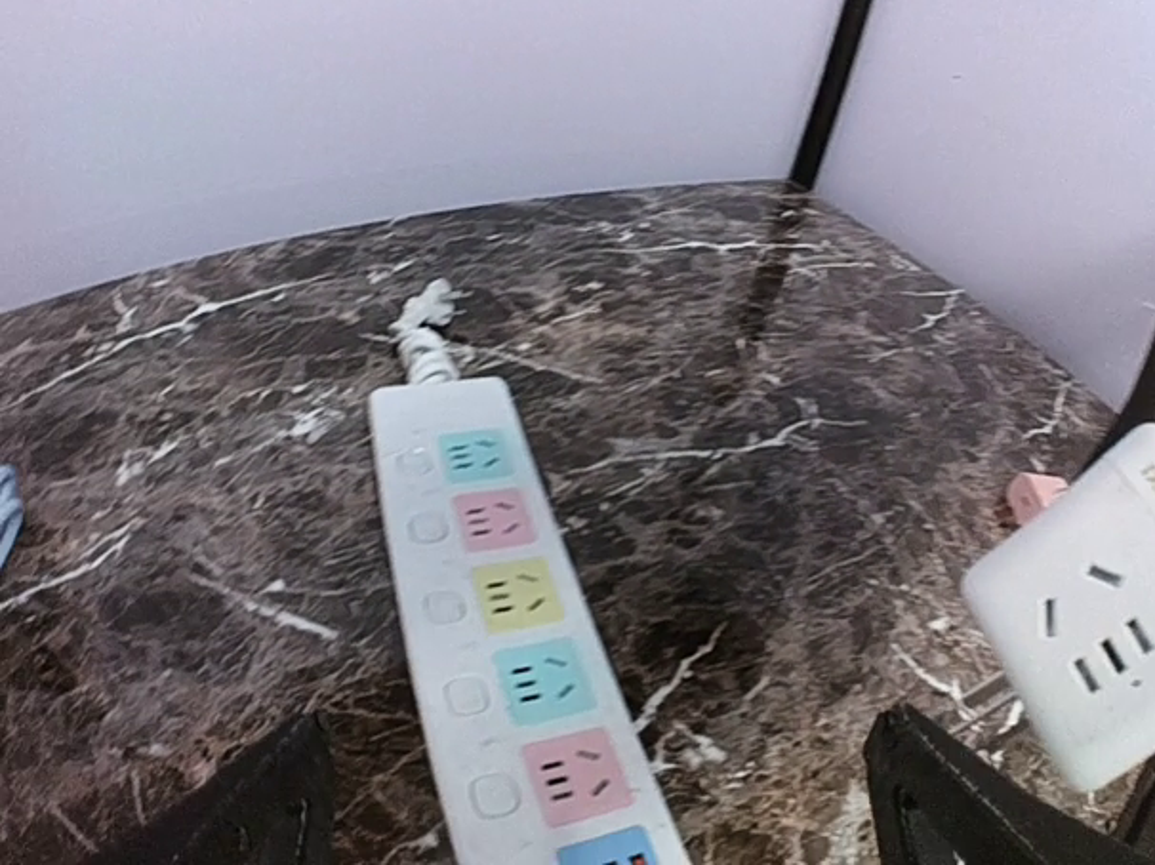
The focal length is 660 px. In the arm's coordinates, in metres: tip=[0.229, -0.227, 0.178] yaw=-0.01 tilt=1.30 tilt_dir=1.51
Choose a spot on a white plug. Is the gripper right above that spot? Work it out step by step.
White plug: pixel (1094, 606)
Spot straight below the gripper: below the image
Gap right in the image ≈ 0.089 m
Gap up in the image ≈ 0.013 m
Image right, in the arm's axes = (cos(yaw), sin(yaw)) = (cos(-0.01), sin(-0.01)) = (1.000, -0.010)
Image up, in the arm's axes = (-sin(yaw), cos(yaw)) = (0.010, 1.000)
Move = gap right × image right + gap up × image up = 0.089 × (1.000, -0.010) + 0.013 × (0.010, 1.000) = (0.089, 0.012) m
New position = tip + move = (0.229, -0.227) + (0.089, 0.012) = (0.318, -0.215) m
Length of the move = √(0.089² + 0.012²) = 0.090 m
Lined up (within 0.02 m)? 0.090 ≥ 0.02, so no
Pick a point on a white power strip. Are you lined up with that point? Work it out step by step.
White power strip: pixel (540, 764)
Spot straight below the gripper: below the image
Gap right in the image ≈ 0.002 m
Gap up in the image ≈ 0.047 m
Image right, in the arm's axes = (cos(yaw), sin(yaw)) = (cos(-0.01), sin(-0.01)) = (1.000, -0.010)
Image up, in the arm's axes = (-sin(yaw), cos(yaw)) = (0.010, 1.000)
Move = gap right × image right + gap up × image up = 0.002 × (1.000, -0.010) + 0.047 × (0.010, 1.000) = (0.002, 0.047) m
New position = tip + move = (0.229, -0.227) + (0.002, 0.047) = (0.231, -0.180) m
Length of the move = √(0.002² + 0.047²) = 0.047 m
Lined up (within 0.02 m)? 0.047 ≥ 0.02, so no
